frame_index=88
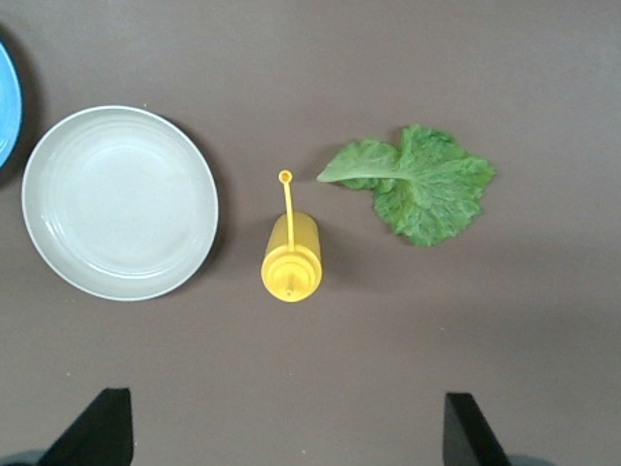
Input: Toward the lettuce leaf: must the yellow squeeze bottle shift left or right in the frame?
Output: right
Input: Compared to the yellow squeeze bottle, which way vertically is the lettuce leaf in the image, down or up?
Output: up
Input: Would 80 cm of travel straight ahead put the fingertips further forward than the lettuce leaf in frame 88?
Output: yes
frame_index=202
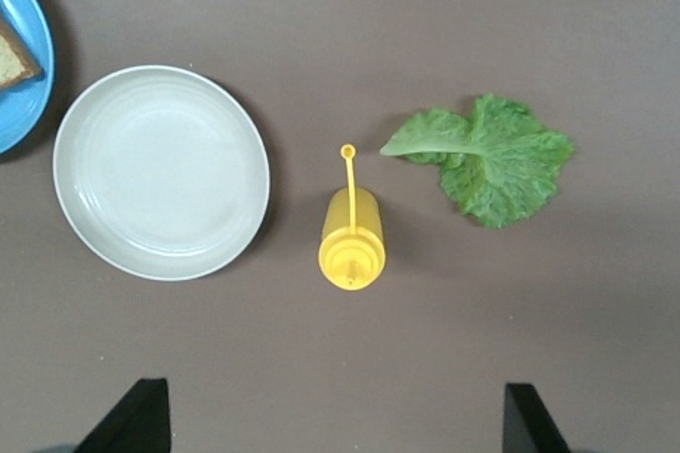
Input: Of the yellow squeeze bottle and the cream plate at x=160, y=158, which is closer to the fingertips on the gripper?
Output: the yellow squeeze bottle
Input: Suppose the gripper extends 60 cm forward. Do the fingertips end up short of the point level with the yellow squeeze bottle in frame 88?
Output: no
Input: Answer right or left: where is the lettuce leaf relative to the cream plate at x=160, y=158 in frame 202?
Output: right
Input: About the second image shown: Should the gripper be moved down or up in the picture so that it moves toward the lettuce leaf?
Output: up
